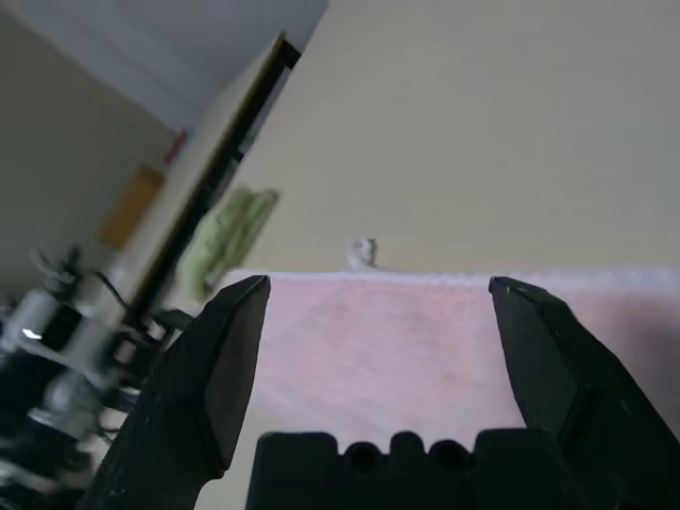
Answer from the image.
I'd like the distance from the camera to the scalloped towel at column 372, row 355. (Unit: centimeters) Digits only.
26.7
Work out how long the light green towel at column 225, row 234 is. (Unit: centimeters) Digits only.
16.6
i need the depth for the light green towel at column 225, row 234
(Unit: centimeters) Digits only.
55.2
